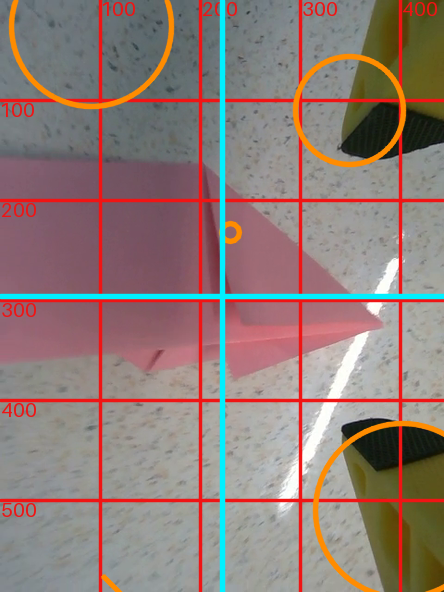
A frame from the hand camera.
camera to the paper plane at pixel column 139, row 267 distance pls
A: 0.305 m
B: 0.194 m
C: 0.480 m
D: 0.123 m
B
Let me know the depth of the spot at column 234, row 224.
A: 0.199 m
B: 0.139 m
A
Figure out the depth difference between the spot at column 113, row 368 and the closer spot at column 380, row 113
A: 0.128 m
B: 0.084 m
A
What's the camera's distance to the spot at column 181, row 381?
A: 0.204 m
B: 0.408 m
A
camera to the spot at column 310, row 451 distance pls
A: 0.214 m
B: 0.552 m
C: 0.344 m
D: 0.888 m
A
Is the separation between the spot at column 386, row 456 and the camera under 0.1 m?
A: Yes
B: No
A
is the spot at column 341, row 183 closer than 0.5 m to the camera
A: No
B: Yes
B
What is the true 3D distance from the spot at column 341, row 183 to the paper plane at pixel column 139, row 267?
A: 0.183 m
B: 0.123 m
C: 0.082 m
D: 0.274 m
B
